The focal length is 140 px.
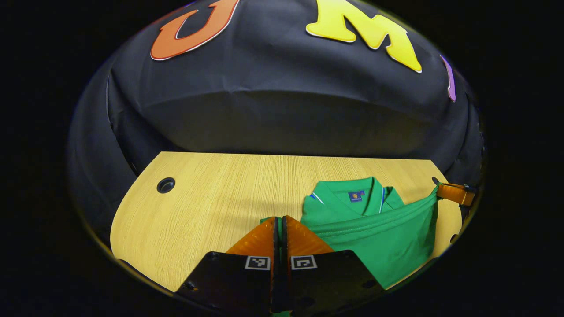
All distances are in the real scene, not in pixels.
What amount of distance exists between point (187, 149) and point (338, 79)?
16.96 inches

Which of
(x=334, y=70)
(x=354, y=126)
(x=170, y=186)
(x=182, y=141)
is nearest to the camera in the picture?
(x=334, y=70)

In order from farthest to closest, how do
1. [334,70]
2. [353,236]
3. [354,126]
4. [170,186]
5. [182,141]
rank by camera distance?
1. [182,141]
2. [354,126]
3. [170,186]
4. [334,70]
5. [353,236]

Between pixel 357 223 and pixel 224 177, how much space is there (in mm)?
269

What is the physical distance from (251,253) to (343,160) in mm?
325

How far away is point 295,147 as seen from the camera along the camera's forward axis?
0.341 metres

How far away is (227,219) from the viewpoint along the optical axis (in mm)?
197

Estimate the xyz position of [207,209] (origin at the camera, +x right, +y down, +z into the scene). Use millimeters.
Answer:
(-127, 95, 208)

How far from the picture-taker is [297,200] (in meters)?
0.235

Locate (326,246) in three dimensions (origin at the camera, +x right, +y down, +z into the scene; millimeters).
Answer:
(33, 72, 82)

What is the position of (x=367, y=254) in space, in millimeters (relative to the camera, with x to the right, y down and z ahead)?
(134, 165, 140)

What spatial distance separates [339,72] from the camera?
210mm

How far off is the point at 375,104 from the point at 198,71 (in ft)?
1.318

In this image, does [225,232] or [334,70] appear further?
[334,70]

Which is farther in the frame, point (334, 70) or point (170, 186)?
point (170, 186)

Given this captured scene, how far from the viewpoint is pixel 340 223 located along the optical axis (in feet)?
0.623

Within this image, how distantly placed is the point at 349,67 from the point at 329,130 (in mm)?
174

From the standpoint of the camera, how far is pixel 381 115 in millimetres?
257

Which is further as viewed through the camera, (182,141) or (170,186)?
(182,141)

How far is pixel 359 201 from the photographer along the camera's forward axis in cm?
23.3

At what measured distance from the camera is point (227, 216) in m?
0.201

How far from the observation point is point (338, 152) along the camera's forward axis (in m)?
0.347

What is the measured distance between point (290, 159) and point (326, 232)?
7.94 inches
